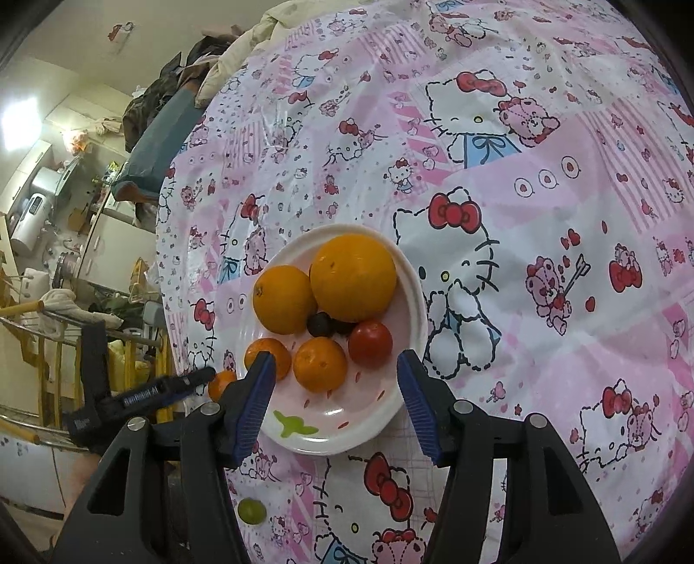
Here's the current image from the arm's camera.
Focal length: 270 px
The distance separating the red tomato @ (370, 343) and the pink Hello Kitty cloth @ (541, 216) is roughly 15.0 cm.
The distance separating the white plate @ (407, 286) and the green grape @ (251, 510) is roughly 27.3 cm.
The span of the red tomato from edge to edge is 3.2 cm.
